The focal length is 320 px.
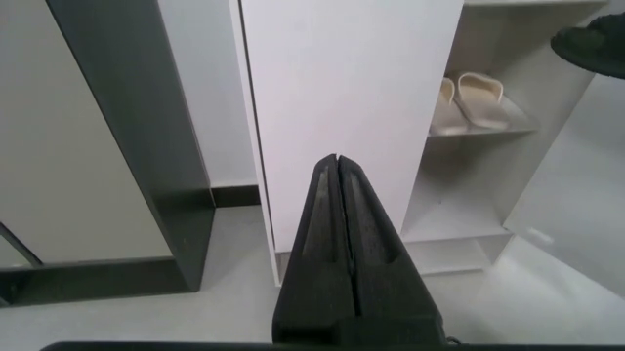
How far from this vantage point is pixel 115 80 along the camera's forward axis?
1.334 ft

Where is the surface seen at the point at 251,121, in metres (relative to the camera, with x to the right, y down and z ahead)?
(-0.078, -0.076, 0.410)

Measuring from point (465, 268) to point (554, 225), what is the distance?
19.4 centimetres

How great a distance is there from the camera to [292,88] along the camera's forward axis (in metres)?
0.39

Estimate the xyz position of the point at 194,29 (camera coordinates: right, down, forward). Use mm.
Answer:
(-213, -275, 575)

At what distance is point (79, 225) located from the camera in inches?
19.97

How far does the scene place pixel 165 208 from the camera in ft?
1.76

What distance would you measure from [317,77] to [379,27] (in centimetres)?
8.7

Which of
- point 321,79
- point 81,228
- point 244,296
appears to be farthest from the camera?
point 244,296

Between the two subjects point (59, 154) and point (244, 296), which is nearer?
point (59, 154)

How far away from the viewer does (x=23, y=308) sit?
2.099 feet

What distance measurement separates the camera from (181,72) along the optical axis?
625 millimetres

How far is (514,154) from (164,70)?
65.7 centimetres

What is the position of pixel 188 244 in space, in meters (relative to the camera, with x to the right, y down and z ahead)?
(-0.244, 0.127, 0.633)

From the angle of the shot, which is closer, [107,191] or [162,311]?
[107,191]

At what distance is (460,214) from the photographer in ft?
2.12

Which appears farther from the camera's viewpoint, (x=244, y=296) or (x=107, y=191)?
(x=244, y=296)

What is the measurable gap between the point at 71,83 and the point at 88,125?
55 millimetres

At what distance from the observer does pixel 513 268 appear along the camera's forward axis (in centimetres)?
71.0

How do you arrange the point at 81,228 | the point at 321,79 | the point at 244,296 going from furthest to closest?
the point at 244,296, the point at 81,228, the point at 321,79

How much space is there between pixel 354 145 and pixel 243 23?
0.21 m

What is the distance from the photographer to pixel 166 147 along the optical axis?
55.5 centimetres

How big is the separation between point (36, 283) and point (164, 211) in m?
0.37
